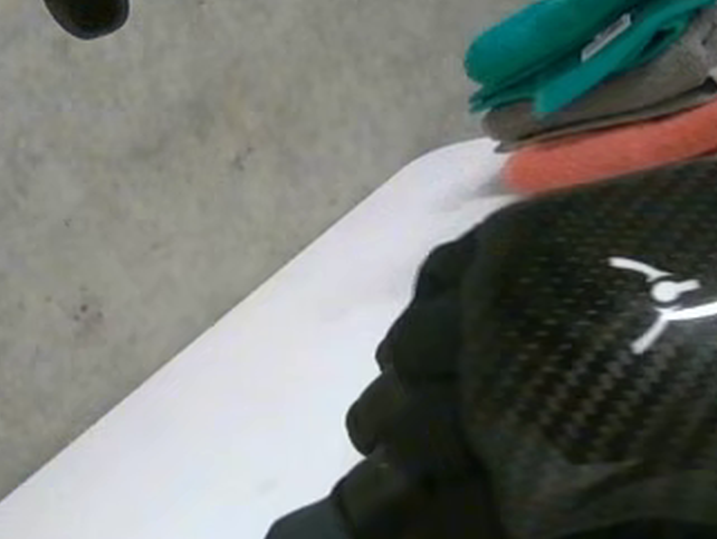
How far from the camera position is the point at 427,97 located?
1.018 metres

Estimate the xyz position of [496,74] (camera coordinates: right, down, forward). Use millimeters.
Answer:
(104, -146, 645)

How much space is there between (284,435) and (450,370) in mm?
359

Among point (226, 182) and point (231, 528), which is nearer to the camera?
point (231, 528)

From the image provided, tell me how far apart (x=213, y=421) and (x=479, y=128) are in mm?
616

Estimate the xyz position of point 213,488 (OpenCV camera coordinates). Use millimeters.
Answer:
(-81, 123, 508)

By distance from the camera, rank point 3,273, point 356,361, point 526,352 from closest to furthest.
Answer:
point 526,352, point 356,361, point 3,273

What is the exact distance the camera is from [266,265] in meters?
0.832

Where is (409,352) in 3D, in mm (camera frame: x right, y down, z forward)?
(12, 18, 198)

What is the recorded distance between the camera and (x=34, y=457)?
66.5cm

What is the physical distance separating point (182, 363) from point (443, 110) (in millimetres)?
473

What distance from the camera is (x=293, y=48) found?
875 mm

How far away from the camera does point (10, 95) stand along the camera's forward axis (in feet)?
2.201

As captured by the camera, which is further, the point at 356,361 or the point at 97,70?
the point at 97,70

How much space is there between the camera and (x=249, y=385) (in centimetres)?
61.9

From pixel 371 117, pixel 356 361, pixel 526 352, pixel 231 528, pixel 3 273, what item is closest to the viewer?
pixel 526 352

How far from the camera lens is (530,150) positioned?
0.649m

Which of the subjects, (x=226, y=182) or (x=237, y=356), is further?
(x=226, y=182)

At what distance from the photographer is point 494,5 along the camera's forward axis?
3.711 feet

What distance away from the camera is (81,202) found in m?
0.706

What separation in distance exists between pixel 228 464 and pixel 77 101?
0.341 metres

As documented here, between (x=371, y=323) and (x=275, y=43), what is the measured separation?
0.368 metres

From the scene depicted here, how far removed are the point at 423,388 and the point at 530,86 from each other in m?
0.488
